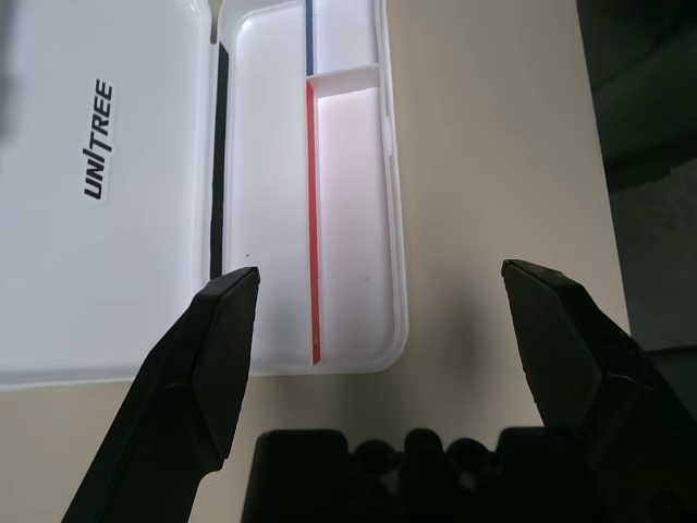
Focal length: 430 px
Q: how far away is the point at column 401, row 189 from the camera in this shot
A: approximately 7.7 in
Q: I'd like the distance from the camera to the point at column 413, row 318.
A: approximately 7.2 in
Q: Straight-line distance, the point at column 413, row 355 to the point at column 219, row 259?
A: approximately 3.9 in
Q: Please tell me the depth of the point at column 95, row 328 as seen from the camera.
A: approximately 6.3 in
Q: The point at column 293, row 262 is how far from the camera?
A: approximately 7.7 in
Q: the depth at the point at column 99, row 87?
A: approximately 7.0 in
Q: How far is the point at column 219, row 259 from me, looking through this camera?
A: approximately 7.9 in
